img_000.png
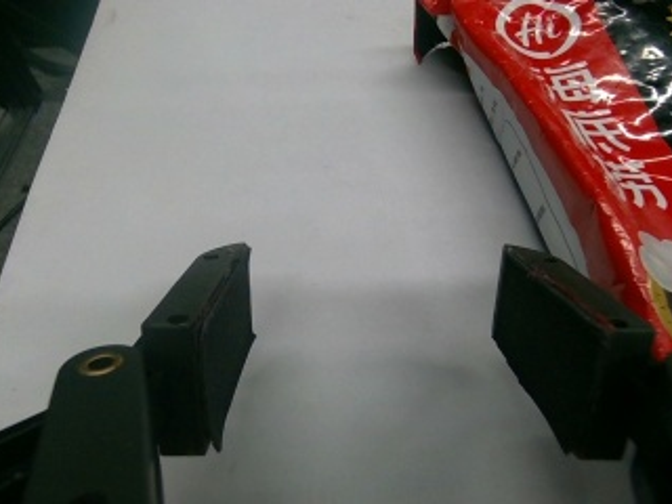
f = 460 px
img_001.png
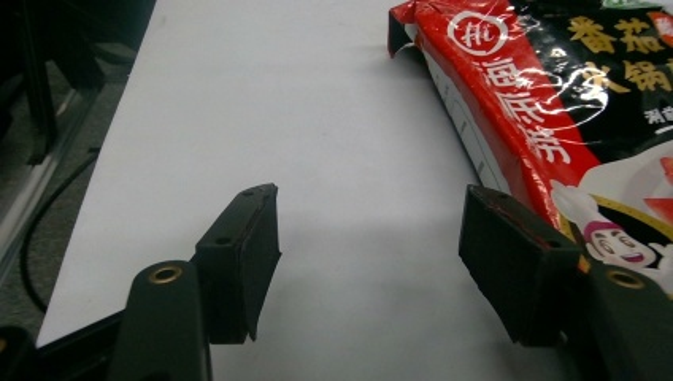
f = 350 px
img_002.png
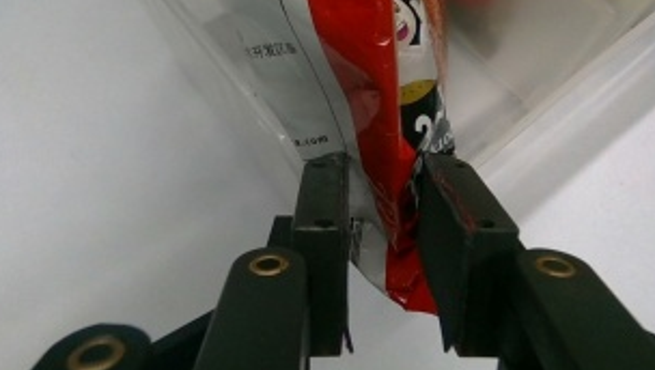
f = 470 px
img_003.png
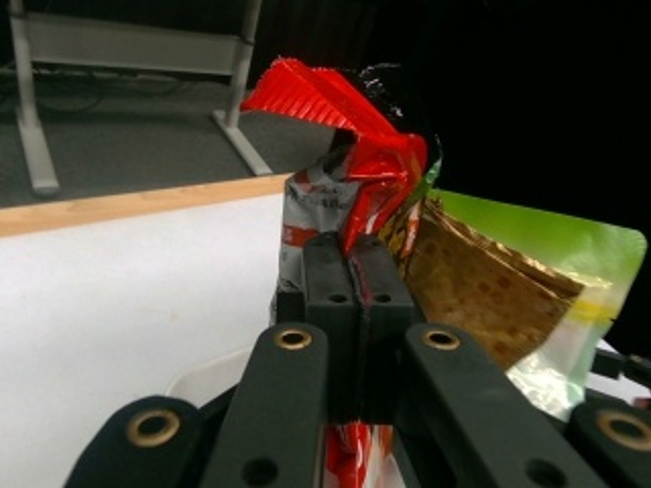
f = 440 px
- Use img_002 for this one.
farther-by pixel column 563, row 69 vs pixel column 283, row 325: 0.113 meters
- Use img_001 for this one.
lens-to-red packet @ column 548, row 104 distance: 0.136 meters
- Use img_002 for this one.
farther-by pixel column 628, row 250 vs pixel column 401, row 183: 0.086 meters
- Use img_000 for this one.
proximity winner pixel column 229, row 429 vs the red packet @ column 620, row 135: pixel column 229, row 429
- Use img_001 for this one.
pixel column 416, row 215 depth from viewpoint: 0.133 meters
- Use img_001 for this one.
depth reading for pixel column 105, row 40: 1.058 meters
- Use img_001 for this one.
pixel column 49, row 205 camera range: 0.871 meters
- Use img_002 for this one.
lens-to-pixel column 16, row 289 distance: 0.171 meters
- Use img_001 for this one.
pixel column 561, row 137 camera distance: 0.128 meters
